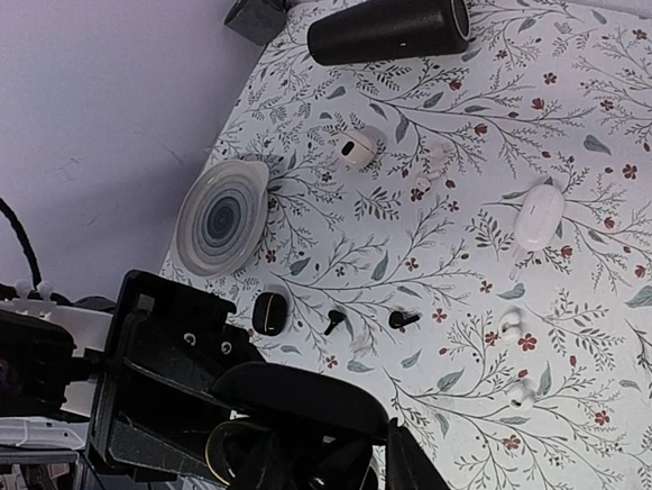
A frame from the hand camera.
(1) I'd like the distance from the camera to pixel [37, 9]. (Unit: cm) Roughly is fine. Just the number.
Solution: 38
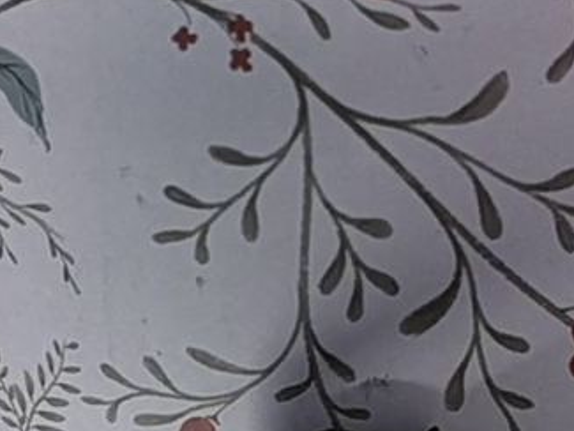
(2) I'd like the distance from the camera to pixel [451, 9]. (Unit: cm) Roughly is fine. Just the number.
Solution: 8
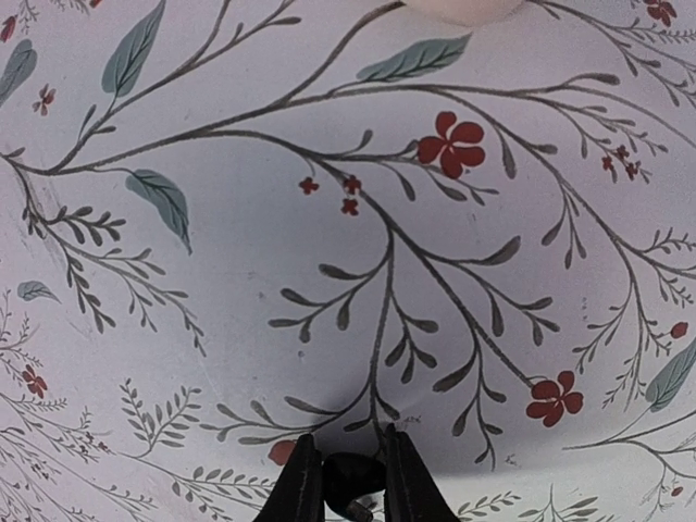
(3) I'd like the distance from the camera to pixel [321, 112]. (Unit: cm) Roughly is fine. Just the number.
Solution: 8
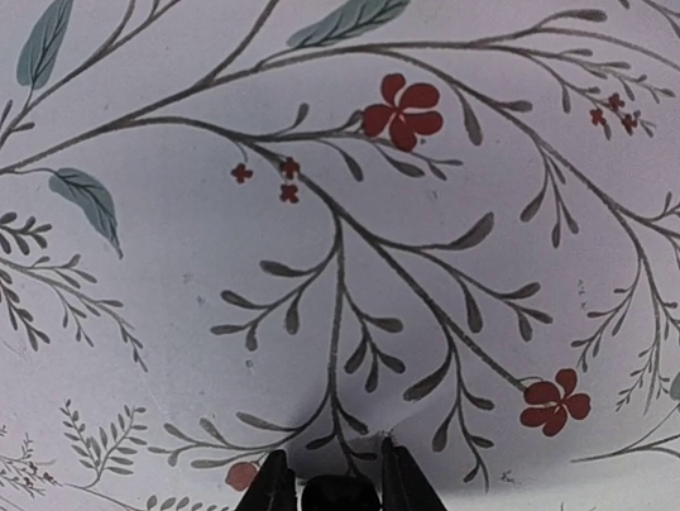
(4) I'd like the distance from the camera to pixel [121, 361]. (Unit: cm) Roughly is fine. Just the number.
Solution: 9
